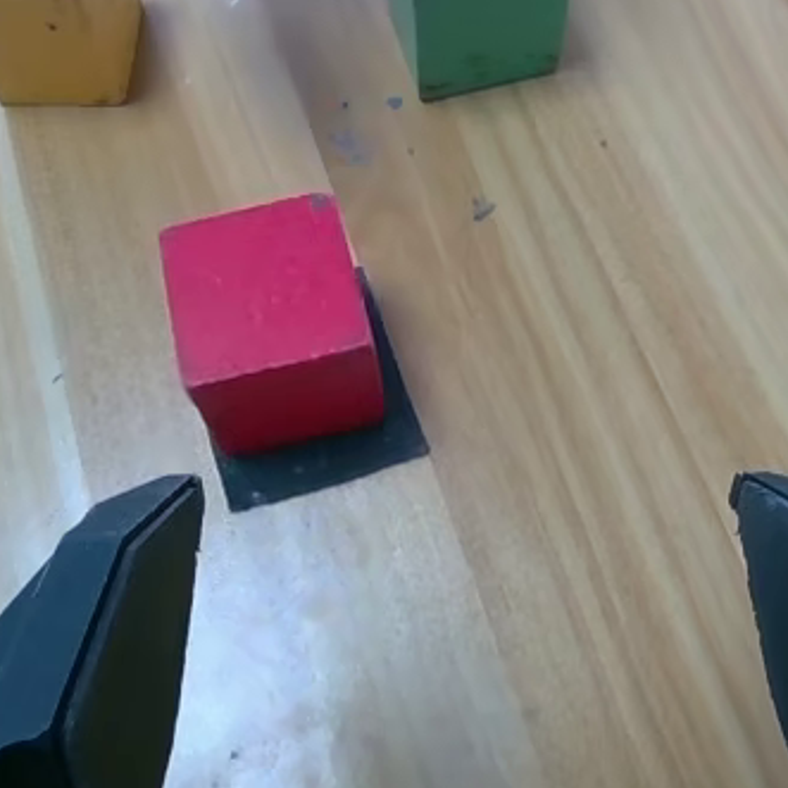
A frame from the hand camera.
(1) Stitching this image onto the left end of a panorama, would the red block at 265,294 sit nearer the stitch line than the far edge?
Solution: No
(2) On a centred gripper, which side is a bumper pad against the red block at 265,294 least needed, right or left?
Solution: Right
